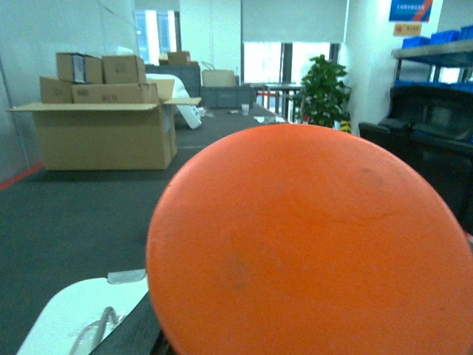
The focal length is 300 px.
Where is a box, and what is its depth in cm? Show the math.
Position in the image: (122, 69)
Edge pixels: (124, 55), (124, 83)
Span in pixels = 83 − 55 = 28 px
Physical span ≈ 9.2 cm
Distance = focal length × physical span / span in pixels = 300 × 9.2 / 28 = 98.6 cm
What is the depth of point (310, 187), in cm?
6.9
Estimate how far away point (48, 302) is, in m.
0.493
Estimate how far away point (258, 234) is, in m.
0.064
